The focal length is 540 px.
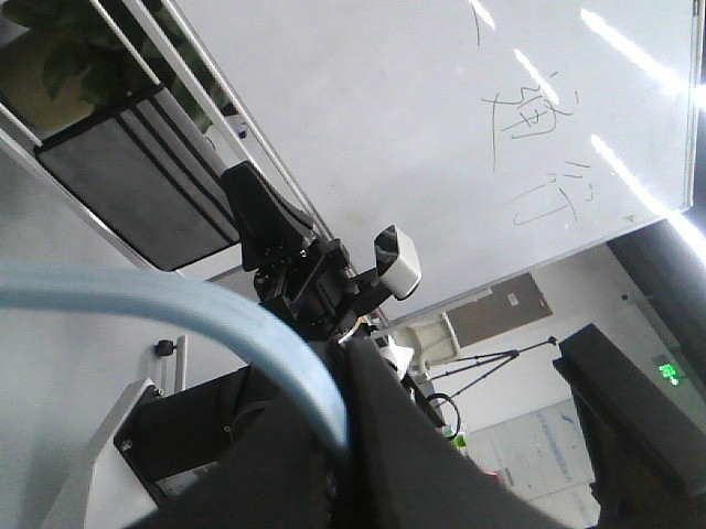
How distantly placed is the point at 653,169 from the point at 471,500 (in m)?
1.438

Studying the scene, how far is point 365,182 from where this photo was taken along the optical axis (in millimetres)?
1175

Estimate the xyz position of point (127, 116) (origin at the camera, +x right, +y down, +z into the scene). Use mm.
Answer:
(-360, -217, 947)

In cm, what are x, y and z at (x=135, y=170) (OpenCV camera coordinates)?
(-37.9, -13.5, 103.6)

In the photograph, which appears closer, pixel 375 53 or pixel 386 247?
pixel 386 247

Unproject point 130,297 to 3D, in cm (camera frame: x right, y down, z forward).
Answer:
(-2.8, 0.8, 7.5)

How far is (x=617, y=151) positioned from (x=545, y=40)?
370 mm

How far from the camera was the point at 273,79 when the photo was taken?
3.206ft

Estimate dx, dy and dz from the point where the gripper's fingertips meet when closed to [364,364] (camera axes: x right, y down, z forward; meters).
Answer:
(0.005, -0.007, -0.019)

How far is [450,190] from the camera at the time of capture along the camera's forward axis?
4.032ft

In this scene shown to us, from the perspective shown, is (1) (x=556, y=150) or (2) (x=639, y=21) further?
(1) (x=556, y=150)

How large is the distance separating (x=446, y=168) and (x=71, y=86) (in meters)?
1.043

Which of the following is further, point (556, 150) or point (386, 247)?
point (556, 150)

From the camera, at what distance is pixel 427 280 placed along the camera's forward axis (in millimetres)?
1434

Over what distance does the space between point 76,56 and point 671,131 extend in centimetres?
149.3

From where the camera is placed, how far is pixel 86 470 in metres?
0.417

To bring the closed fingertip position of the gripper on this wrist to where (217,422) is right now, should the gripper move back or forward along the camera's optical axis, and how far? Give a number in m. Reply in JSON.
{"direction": "forward", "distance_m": 0.307}

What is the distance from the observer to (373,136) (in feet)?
3.591

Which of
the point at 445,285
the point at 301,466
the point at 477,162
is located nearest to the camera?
the point at 301,466

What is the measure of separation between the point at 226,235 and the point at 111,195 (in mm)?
242

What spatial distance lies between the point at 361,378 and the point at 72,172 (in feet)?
3.498

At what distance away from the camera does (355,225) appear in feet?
4.125

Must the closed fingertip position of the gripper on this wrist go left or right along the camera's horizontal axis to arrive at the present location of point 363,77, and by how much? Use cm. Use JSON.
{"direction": "right", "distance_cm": 5.3}

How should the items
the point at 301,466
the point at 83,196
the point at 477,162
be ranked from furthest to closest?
1. the point at 477,162
2. the point at 83,196
3. the point at 301,466

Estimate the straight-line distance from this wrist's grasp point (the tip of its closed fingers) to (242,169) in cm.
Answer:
29.3

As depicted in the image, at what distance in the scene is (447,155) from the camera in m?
1.158

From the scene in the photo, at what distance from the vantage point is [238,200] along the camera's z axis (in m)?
0.402
